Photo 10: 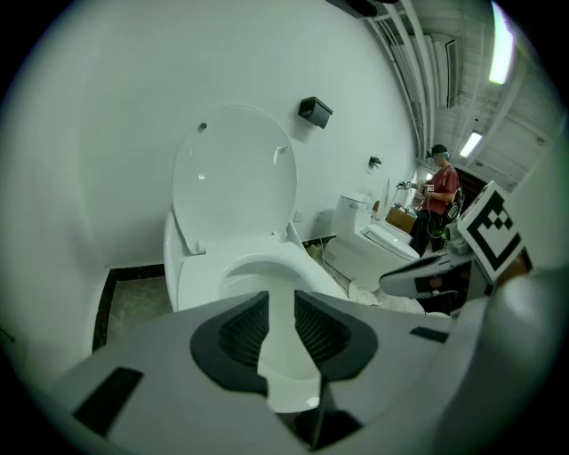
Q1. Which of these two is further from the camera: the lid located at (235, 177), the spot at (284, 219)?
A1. the spot at (284, 219)

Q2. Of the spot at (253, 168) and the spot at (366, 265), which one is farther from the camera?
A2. the spot at (366, 265)

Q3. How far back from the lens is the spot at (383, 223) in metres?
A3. around 1.458 m

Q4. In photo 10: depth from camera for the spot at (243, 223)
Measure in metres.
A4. around 0.388 m

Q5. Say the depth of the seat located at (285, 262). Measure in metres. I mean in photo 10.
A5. around 0.380 m

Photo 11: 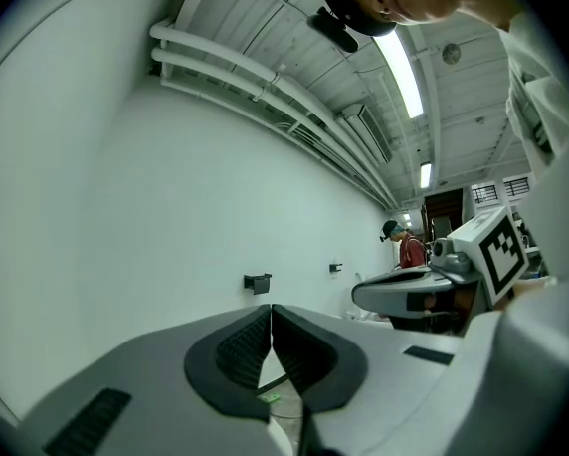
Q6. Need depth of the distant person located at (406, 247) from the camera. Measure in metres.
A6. around 1.305 m

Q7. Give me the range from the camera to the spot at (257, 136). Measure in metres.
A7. around 1.295 m

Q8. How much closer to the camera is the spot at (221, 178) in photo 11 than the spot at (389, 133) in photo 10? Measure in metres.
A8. 0.311 m

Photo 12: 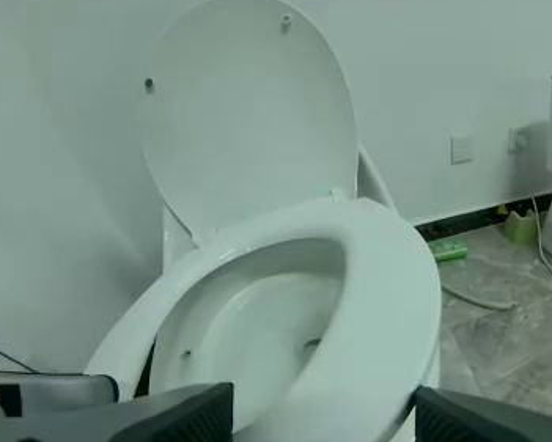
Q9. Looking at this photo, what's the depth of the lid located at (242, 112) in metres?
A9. around 0.396 m

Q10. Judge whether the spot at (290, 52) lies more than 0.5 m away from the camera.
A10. no

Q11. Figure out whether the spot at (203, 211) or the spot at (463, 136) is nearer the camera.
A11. the spot at (203, 211)

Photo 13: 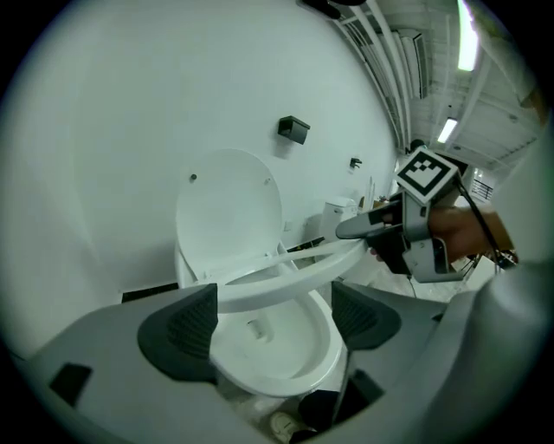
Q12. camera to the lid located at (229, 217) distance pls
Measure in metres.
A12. around 0.402 m

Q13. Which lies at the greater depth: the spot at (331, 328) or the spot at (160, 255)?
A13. the spot at (160, 255)

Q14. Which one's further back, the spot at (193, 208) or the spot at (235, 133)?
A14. the spot at (235, 133)

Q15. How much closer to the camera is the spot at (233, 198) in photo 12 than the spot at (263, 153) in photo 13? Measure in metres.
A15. 0.272 m

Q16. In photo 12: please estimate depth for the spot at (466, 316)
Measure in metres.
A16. around 0.492 m

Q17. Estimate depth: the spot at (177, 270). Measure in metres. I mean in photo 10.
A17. around 0.239 m

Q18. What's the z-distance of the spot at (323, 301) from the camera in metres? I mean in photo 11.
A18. around 1.557 m

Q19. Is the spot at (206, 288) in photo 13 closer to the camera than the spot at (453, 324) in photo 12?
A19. yes

